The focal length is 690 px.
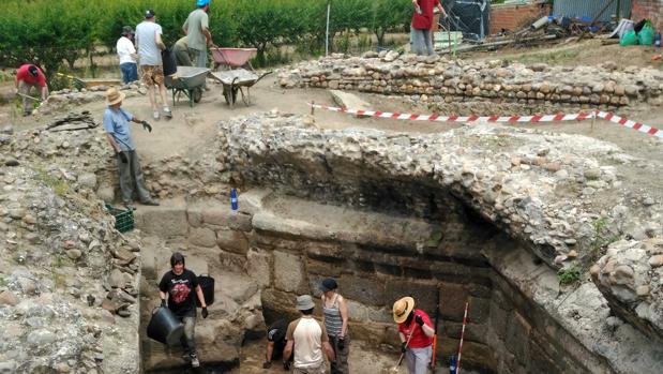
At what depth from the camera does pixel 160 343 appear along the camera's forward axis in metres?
7.09

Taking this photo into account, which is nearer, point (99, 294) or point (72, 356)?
point (72, 356)

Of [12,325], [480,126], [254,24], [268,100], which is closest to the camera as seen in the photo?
[12,325]

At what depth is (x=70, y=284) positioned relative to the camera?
5926mm

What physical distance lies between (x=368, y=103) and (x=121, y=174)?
12.9 feet

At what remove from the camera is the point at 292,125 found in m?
8.18

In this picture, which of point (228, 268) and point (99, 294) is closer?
point (99, 294)

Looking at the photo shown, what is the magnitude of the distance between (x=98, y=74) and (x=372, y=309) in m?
14.4

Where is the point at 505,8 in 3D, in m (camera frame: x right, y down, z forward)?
(4.98, -5.13, 19.92)

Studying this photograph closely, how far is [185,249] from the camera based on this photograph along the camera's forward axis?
28.8ft

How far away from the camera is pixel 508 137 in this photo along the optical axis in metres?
6.97

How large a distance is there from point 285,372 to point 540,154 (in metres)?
3.47

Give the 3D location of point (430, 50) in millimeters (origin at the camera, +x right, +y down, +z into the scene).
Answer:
(1682, -2321, 11852)

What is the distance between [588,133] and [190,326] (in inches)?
199

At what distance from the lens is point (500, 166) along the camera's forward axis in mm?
6430

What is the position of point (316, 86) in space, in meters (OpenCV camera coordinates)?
(-0.25, -1.66, 11.42)

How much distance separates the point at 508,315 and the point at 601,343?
1.83 meters

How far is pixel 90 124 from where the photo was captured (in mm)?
9211

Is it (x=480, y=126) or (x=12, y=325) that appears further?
(x=480, y=126)

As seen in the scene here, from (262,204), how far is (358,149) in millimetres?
1660

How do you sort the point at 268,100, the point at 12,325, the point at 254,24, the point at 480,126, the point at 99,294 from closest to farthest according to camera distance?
the point at 12,325 → the point at 99,294 → the point at 480,126 → the point at 268,100 → the point at 254,24

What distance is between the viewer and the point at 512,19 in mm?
19656

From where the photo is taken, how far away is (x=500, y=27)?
19891 mm
